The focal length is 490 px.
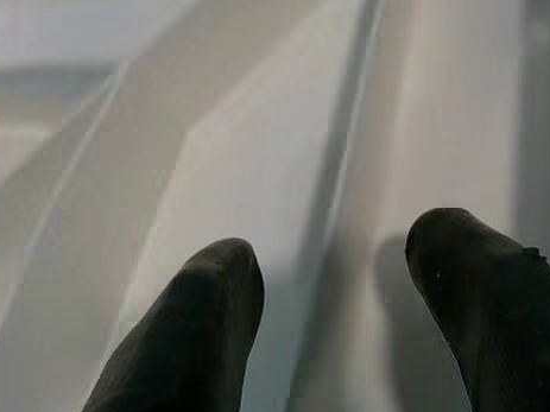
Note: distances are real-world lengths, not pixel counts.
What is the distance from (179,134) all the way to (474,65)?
3.65 inches

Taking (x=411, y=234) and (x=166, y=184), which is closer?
(x=411, y=234)

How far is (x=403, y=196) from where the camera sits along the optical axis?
12.4cm

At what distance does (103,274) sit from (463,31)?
5.11 inches

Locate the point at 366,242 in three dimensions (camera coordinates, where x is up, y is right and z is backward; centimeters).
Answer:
(-0.9, 2.3, -12.1)

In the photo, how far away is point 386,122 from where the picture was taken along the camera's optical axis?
134 millimetres

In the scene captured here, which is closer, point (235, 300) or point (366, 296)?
point (235, 300)

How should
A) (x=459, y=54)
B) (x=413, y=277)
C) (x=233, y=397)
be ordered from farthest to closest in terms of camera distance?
1. (x=459, y=54)
2. (x=413, y=277)
3. (x=233, y=397)

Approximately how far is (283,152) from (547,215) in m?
0.072

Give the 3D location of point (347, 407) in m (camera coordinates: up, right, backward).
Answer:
(-0.044, 0.016, -0.104)

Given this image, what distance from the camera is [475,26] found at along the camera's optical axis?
0.136 m

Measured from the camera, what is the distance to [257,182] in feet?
0.468

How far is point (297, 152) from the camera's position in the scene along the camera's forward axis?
14.1cm

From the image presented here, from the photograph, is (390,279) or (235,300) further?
(390,279)

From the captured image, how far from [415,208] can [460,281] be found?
1.68 inches

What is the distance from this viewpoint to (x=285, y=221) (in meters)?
0.132

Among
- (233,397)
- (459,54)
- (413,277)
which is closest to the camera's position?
(233,397)

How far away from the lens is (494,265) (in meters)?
0.073

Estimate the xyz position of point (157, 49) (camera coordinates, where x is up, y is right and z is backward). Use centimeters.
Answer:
(5.3, -3.9, -16.0)

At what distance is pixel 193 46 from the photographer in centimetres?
16.1

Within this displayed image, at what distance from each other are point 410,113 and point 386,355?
67 millimetres

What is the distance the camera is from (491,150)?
0.400ft

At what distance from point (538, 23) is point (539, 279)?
0.095m
